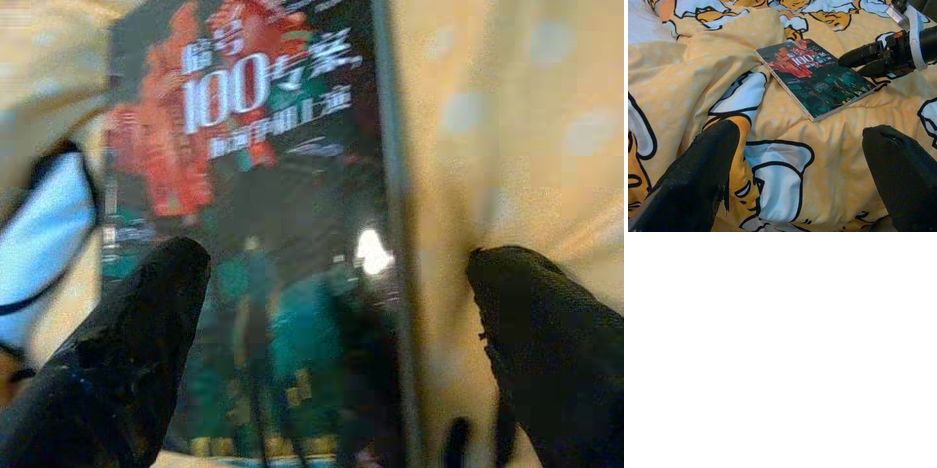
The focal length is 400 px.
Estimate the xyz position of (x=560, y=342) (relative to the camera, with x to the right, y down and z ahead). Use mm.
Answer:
(42, 19, 66)

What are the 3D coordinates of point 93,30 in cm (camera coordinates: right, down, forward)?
(-10.8, -9.9, 19.8)

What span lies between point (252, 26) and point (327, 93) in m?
0.052

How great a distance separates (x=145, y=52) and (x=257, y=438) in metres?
0.174

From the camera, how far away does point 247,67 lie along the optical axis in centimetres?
15.2

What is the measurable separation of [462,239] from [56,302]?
200 millimetres

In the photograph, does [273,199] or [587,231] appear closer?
[587,231]

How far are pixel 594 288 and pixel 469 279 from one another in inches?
1.05

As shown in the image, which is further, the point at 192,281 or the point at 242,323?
the point at 242,323

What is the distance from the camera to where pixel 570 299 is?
7.0 cm

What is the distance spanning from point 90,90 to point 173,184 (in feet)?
0.271

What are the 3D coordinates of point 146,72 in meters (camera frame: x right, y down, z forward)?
(-0.077, -0.073, 0.185)

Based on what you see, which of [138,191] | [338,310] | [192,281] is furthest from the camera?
[138,191]

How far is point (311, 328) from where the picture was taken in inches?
4.72

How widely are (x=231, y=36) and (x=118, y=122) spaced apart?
0.240ft

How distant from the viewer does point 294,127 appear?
0.136 m

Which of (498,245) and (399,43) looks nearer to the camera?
(498,245)

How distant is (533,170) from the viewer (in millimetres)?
96

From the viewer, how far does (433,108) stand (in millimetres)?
112

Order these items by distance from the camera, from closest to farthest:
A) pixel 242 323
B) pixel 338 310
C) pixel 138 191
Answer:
pixel 338 310 → pixel 242 323 → pixel 138 191

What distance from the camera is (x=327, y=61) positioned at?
0.133m

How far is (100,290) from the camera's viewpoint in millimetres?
184

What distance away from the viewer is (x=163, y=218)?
169mm
